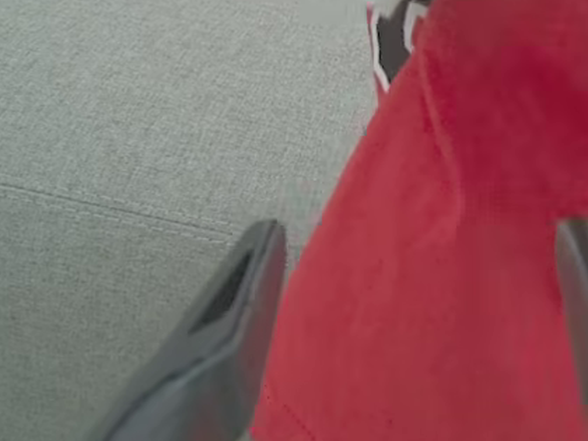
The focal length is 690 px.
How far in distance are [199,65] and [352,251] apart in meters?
0.217

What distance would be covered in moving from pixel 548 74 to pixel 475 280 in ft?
0.175

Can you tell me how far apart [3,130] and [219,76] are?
10.3cm

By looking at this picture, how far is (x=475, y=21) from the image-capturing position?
6.17 inches

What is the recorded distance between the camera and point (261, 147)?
33.3cm

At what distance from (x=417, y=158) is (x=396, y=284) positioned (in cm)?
3.3

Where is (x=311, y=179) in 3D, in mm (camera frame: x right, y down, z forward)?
(8, -19, 323)

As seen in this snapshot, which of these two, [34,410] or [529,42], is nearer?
[529,42]

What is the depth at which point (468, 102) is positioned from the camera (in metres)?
0.162

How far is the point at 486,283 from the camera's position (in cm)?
16.6

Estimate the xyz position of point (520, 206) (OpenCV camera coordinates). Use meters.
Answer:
(0.055, -0.003, 0.163)

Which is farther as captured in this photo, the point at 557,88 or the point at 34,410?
the point at 34,410

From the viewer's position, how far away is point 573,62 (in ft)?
0.496

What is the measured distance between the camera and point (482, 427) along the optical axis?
6.92 inches

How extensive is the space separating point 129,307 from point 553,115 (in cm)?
22.4

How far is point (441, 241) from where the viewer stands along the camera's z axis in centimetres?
17.0

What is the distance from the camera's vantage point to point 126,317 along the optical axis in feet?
1.070

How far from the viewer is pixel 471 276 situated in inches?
6.62

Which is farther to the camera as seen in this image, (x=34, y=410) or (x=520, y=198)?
(x=34, y=410)

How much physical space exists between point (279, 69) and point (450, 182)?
22.0cm

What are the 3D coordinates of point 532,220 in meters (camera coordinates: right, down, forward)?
(0.058, 0.000, 0.162)
